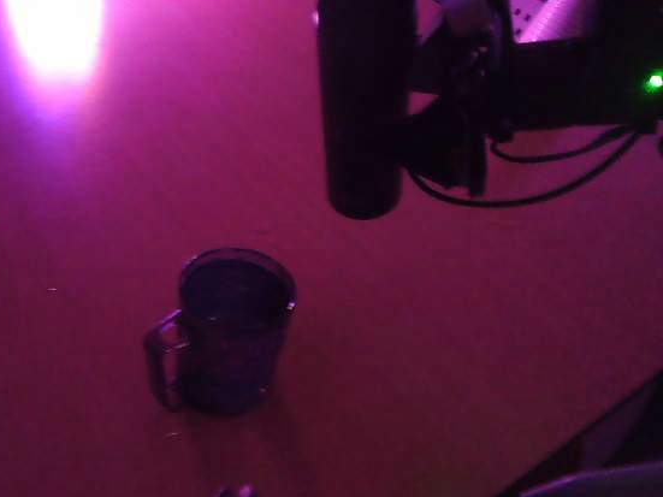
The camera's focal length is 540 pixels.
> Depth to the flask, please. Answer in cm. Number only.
37
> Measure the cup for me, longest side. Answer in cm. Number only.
12
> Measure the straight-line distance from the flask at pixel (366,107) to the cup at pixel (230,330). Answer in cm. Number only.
18
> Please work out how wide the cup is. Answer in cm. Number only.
8
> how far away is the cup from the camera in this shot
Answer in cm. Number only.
34
